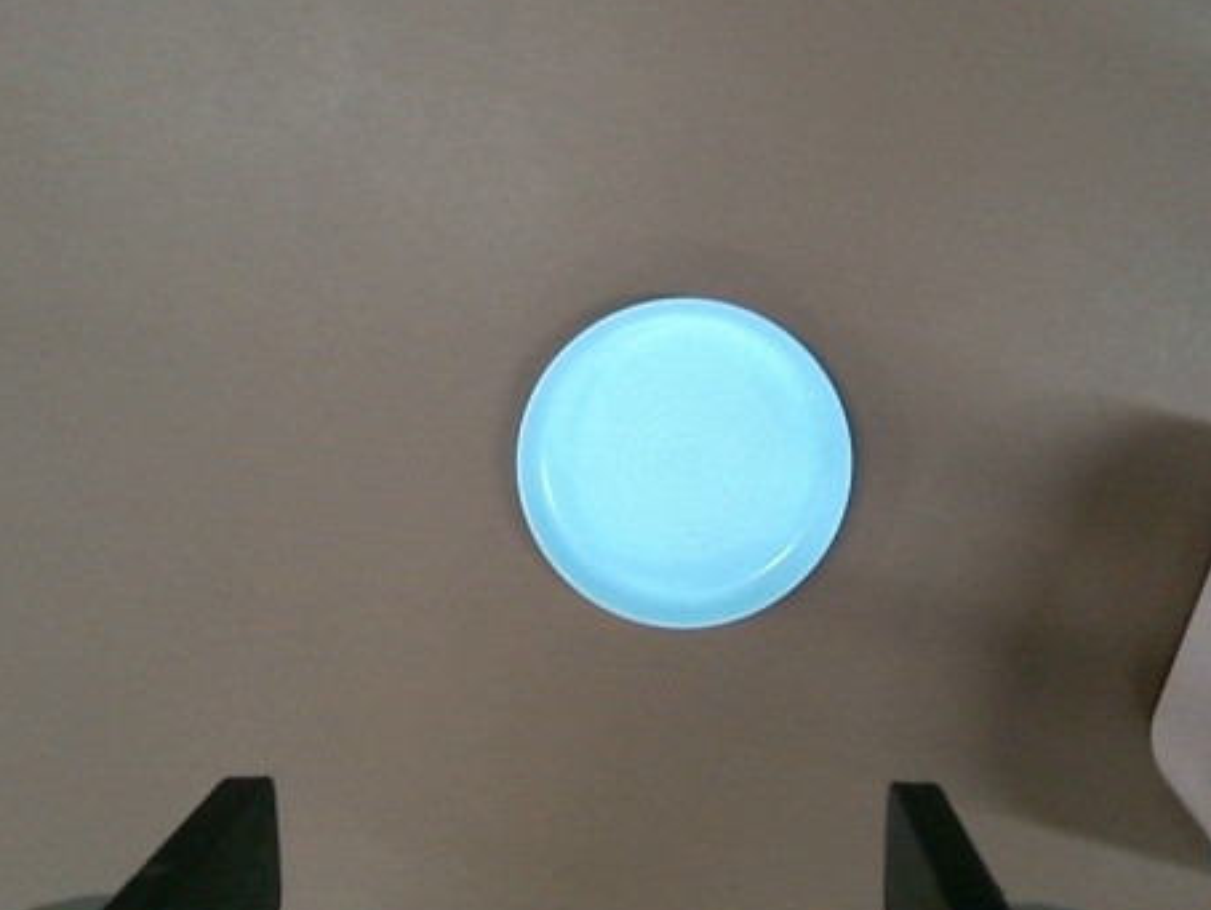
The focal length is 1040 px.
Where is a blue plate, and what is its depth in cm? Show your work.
Pixel: (686, 463)
Edges: (516, 464), (852, 464)
Size in the image = 852 - 516 = 336 px
Physical size ≈ 18.8 cm
Distance = focal length × physical size / size in the image = 1040 × 18.8 / 336 = 58.2 cm
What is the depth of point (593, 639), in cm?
61.4
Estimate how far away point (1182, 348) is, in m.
0.578
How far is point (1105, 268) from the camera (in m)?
0.572
